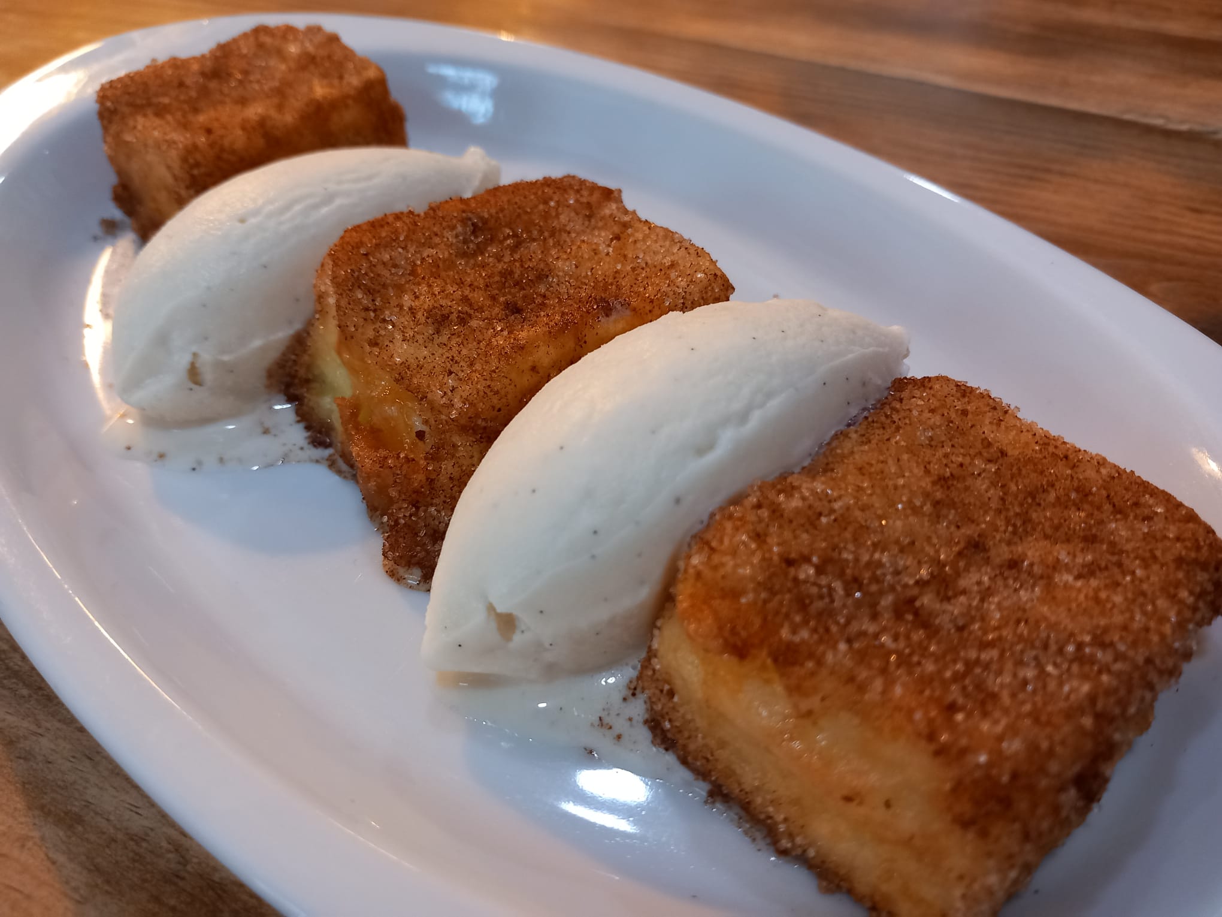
Depth of the ice cream scoop @ (638,476) from the viewer in inches?
Answer:
4.8
Give me a length estimate for the leche frita piece @ (472,334). I need it in inches.
Answer:
2.1
What's the distance to the leche frita piece @ (472,334) from the camera position in inches?
Answer:
5.5
Using depth, how far is the leche frita piece @ (472,334) from the ice cream scoop @ (638,476) in inches?
Answer:
1.3
